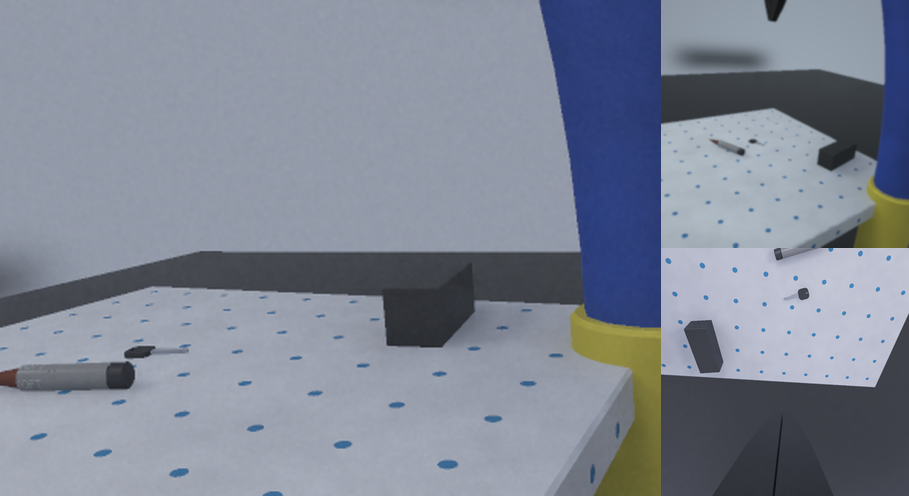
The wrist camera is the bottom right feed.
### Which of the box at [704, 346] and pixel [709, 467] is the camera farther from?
Pixel [709, 467].

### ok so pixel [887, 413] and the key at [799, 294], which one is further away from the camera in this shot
Pixel [887, 413].

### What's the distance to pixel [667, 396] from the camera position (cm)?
139.4 cm.

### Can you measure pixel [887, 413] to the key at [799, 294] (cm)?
151.6 cm.

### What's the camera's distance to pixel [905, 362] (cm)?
128.6 cm.

